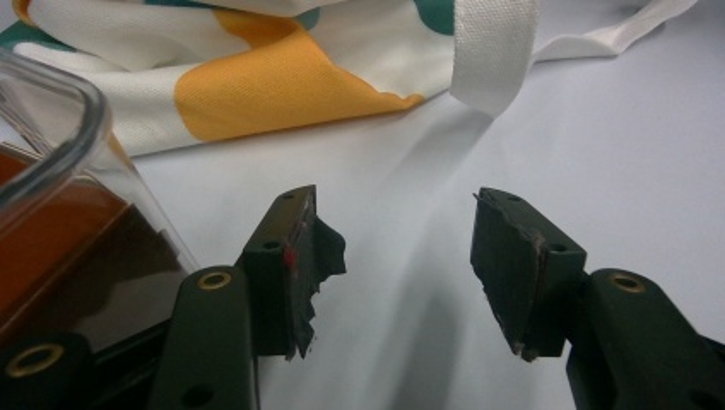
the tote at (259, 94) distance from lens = 13.4 centimeters
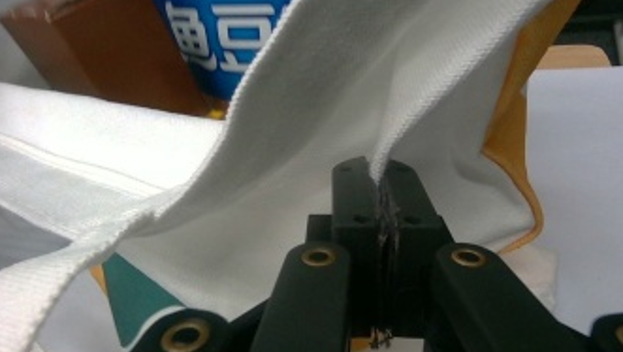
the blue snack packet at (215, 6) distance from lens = 22.2 centimeters
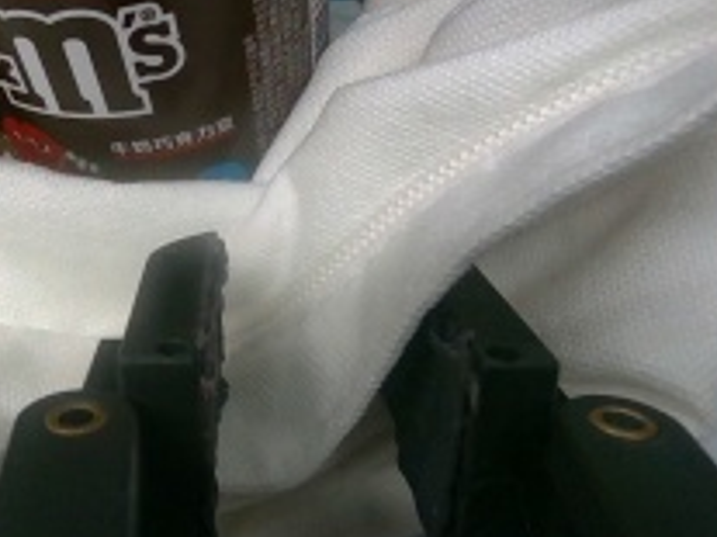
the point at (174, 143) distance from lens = 11.3 centimeters
